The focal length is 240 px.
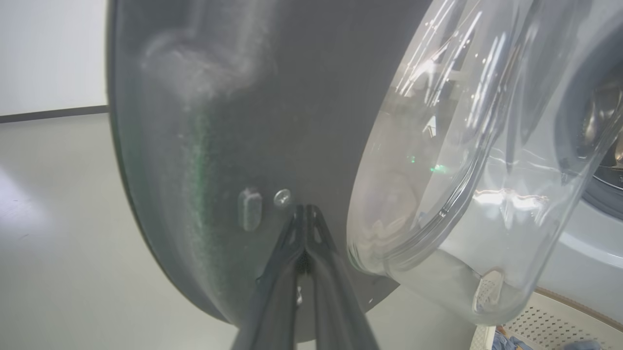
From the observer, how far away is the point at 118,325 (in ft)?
1.60

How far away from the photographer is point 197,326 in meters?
0.50

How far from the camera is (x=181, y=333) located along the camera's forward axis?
1.599 feet

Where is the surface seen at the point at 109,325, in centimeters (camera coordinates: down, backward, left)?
(33.4, -48.5, 42.2)

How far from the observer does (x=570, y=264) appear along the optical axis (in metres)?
0.41

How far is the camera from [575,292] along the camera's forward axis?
409 millimetres

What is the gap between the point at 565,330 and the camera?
15.89 inches

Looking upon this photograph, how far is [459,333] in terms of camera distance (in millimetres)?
463

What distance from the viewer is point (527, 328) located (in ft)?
1.45

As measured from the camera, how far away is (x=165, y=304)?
0.53 metres
